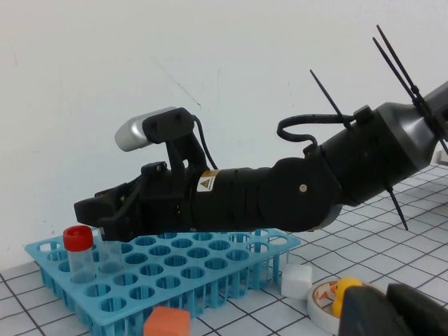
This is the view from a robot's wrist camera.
Jaw opening for the white cube? 36 mm
Give the depth of the standing tube relative to the camera. 497 mm
